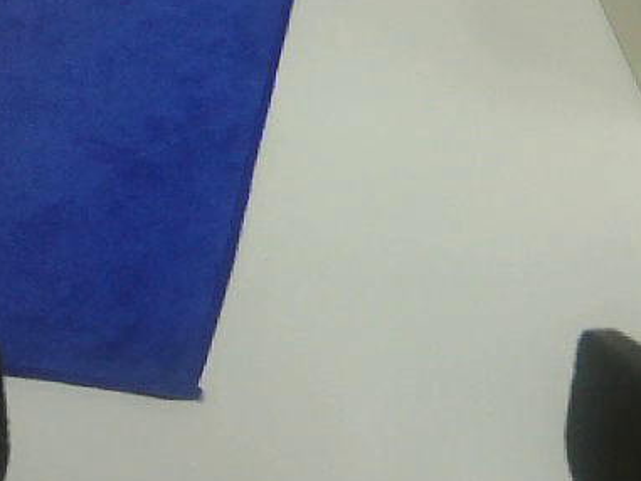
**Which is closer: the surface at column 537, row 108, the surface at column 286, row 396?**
surface at column 286, row 396

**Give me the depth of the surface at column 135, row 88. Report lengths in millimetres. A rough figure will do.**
485

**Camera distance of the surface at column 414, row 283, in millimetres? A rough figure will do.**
414

